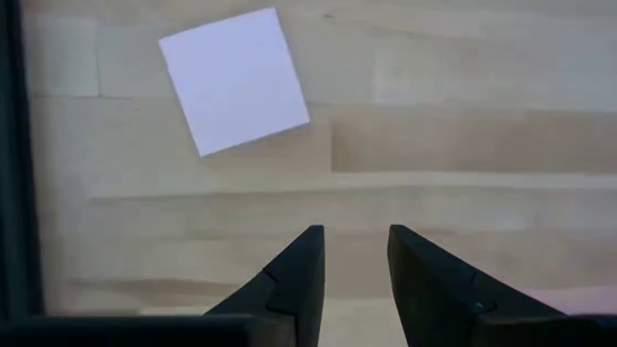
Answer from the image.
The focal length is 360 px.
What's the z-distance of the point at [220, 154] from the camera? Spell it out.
Two hundred forty millimetres.
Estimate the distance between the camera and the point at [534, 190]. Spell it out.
Two hundred seventy millimetres.
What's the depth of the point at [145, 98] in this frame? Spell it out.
Two hundred thirty millimetres.
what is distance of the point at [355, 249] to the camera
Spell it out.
Two hundred fifty-nine millimetres.
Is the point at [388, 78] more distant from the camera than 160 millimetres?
Yep.
